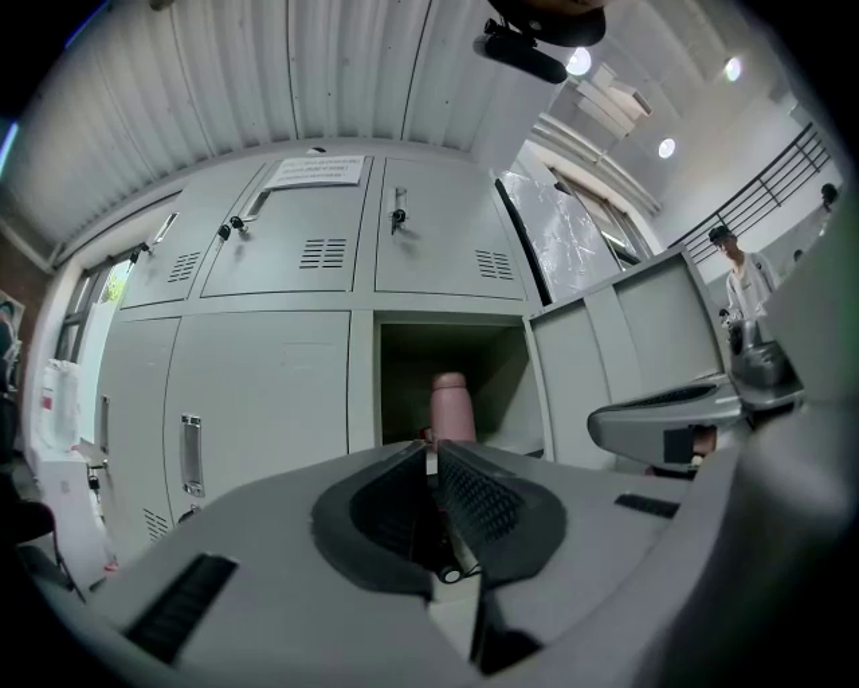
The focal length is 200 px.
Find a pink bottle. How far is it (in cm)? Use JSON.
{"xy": [452, 407], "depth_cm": 33.1}
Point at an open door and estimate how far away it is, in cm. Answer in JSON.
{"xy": [610, 350], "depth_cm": 20.8}
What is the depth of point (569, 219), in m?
0.546
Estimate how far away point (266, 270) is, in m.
0.248
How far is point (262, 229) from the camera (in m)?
0.269
